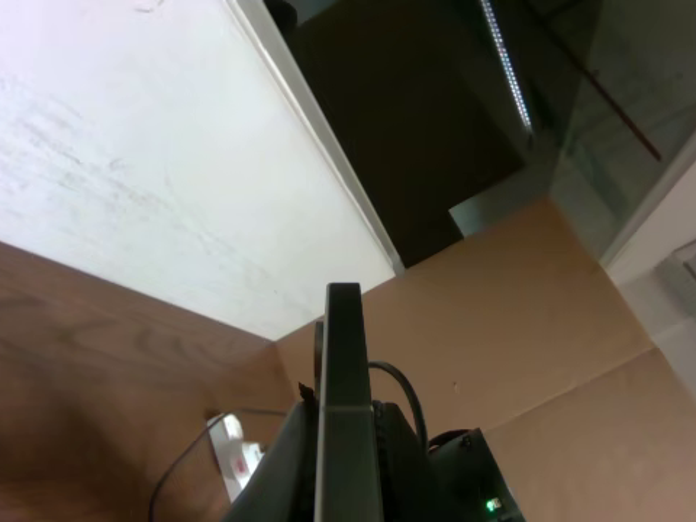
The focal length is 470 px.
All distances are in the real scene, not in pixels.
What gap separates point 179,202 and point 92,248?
12.8cm

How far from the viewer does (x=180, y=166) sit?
0.553 m

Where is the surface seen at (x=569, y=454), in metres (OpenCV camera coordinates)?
(0.436, 0.382, 0.910)

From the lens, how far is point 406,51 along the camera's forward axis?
753 mm

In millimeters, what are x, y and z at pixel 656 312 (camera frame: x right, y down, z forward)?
(2112, 353, 3143)

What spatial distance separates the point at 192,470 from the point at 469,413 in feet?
1.920

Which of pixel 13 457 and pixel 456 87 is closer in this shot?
pixel 13 457

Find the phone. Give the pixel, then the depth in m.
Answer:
(345,392), 0.080 m

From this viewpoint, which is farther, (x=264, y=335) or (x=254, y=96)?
(x=264, y=335)

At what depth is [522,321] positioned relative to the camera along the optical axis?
3.342 feet

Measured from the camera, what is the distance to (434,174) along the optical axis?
1065 mm

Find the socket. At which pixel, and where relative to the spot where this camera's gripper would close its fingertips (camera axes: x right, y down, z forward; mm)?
[238, 450], offset (-166, 250, 614)

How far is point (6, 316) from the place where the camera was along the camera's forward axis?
0.489 metres

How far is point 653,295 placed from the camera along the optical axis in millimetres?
3179

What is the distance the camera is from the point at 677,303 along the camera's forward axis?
3114 mm

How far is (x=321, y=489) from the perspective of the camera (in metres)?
0.064

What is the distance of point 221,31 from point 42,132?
0.191 metres

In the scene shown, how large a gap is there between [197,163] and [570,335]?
818 mm

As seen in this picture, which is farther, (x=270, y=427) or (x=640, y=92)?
(x=640, y=92)
